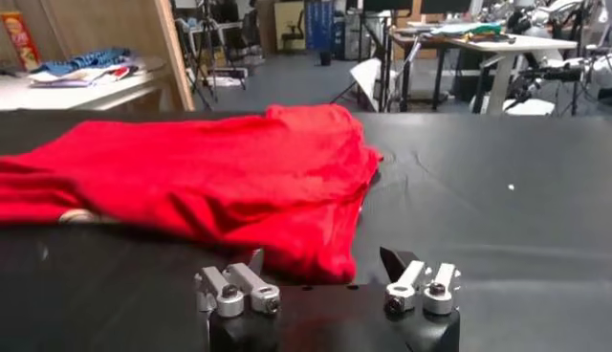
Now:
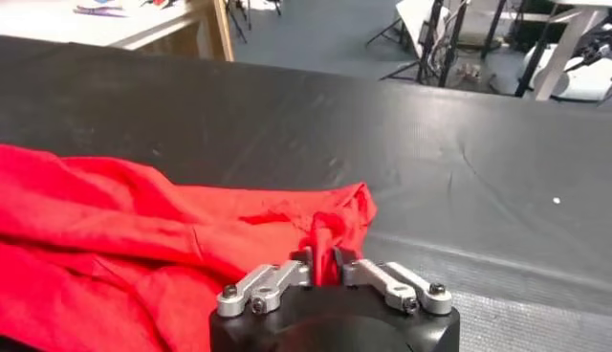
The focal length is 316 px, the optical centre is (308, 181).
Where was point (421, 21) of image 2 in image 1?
[372, 80]
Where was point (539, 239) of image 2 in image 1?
[502, 222]
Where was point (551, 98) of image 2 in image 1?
hidden
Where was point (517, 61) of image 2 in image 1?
[464, 109]
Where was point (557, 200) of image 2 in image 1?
[511, 187]
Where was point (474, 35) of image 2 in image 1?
[423, 91]
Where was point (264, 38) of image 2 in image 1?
[230, 109]
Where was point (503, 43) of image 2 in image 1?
[449, 95]
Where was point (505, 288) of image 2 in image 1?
[476, 271]
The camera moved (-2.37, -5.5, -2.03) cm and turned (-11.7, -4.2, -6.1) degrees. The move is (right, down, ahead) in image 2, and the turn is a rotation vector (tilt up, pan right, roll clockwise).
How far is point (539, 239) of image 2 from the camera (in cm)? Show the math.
In image 1: (502, 222)
Lens distortion: small
Without the rotation = (502, 222) rotated by (11.7, 4.2, 6.1) degrees = (530, 180)
Disparity in y = 180 - 239 = -59 px
Pixels from centre = 180 - 181 = -1 px
Depth = (focal length · move down - pixels from centre · move ahead) / disparity = (316 · (-5.5) - (-1) · (-2.03)) / (-59) = (-1738 - 2.03) / (-59) = -1740.03 / (-59) = 29.5 cm
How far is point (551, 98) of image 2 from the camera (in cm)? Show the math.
In image 1: hidden, so can't triangulate
Estimated depth ≈ 223.9 cm
